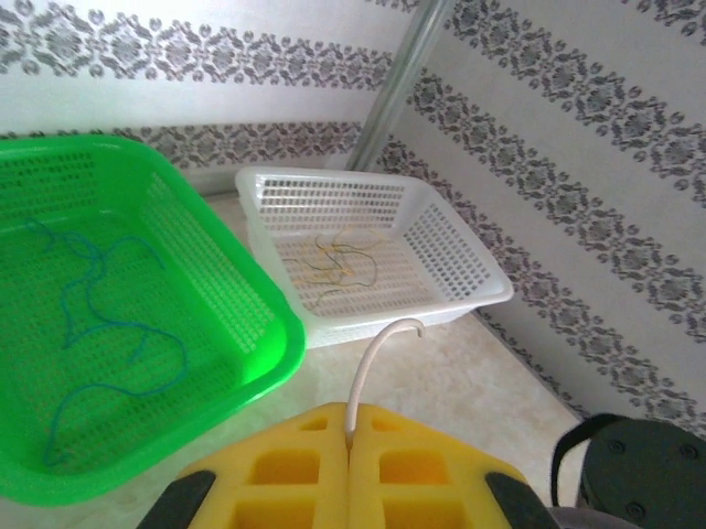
> which one is more distant point x=496, y=443 or point x=295, y=429
point x=496, y=443
> From the camera, how far is point x=301, y=109?
27.4 inches
> From this vantage point, how far off is point x=59, y=51?
16.8 inches
> ok so point x=452, y=43 and point x=280, y=266, which one is further away from the camera in this shot
point x=452, y=43
> Camera-to-point x=417, y=118 range?
30.7 inches
> Quick check: how far is point x=280, y=266 from point x=301, y=109?
13.5 inches
> How far would I have to move to get from point x=452, y=43 to point x=496, y=443 in a straight line?
23.8 inches
